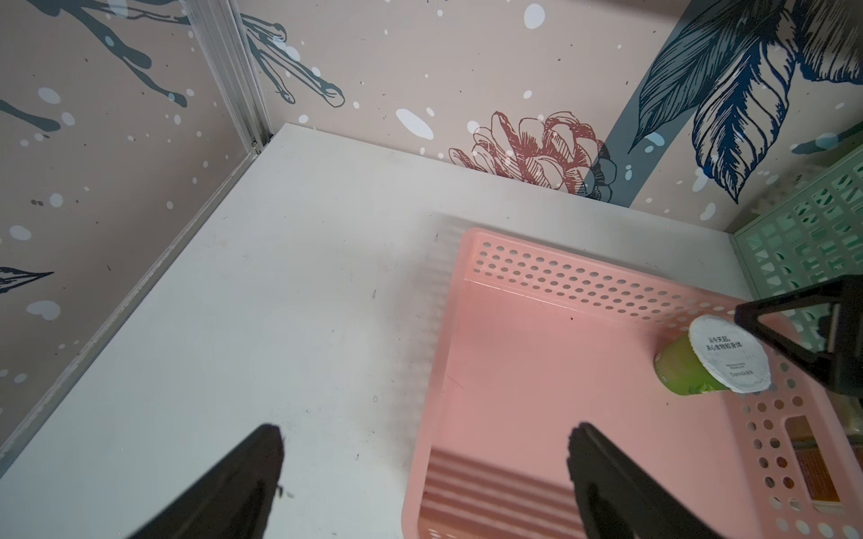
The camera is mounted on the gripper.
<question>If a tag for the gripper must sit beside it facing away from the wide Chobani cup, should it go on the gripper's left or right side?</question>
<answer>left</answer>
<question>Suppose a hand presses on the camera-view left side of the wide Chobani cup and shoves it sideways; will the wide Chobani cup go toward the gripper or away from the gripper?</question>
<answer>away from the gripper</answer>
